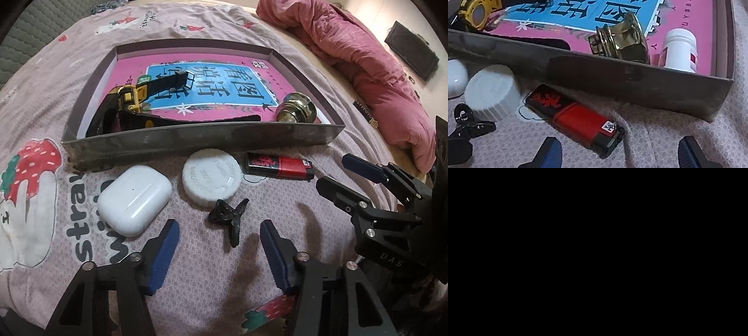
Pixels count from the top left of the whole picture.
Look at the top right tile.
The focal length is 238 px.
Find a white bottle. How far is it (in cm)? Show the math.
Position in the image: (679, 49)
Endpoints: (662, 46), (697, 52)
Size in the image = √((697 − 662)² + (52 − 46)²) = 36 px
True size ≈ 2.4 cm
Depth = focal length × true size ÷ size in the image = 238 × 2.4 ÷ 36 = 15.9 cm
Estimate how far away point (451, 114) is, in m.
0.167
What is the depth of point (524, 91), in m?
0.184
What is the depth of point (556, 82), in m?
0.181
